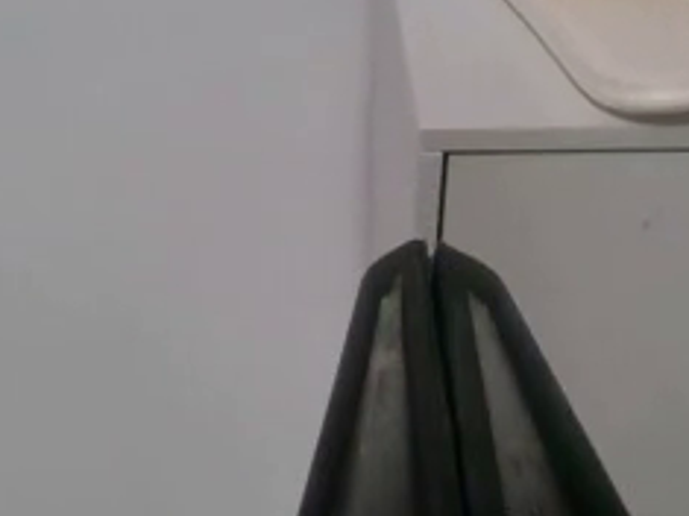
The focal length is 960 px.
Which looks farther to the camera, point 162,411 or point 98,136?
point 162,411

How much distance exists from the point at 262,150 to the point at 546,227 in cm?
36.0

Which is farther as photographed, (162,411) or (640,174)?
(162,411)

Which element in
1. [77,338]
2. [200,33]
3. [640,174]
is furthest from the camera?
[77,338]

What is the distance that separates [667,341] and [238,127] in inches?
14.89

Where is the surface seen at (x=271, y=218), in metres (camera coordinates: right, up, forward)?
(-0.060, 0.031, 0.773)

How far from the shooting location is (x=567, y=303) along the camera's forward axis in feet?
1.460

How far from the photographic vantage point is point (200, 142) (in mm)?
733

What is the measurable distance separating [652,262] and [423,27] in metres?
0.154

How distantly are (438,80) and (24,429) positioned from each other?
2.083 ft

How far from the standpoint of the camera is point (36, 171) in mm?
740

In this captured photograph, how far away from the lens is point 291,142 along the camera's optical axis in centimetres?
73.5

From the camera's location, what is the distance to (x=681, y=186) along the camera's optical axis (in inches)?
16.18

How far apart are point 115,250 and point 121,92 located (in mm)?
141

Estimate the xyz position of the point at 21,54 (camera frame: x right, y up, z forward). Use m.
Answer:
(-0.229, 0.144, 0.687)

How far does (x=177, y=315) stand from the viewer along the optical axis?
825 millimetres

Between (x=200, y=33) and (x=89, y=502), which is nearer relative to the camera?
(x=200, y=33)

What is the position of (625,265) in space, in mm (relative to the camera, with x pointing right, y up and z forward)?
(127, -4, 435)

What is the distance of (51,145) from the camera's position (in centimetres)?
72.7

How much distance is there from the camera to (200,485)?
953 millimetres

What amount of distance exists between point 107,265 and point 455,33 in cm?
43.1

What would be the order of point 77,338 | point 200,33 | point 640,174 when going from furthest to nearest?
point 77,338 → point 200,33 → point 640,174

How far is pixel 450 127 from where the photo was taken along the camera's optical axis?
0.386 m
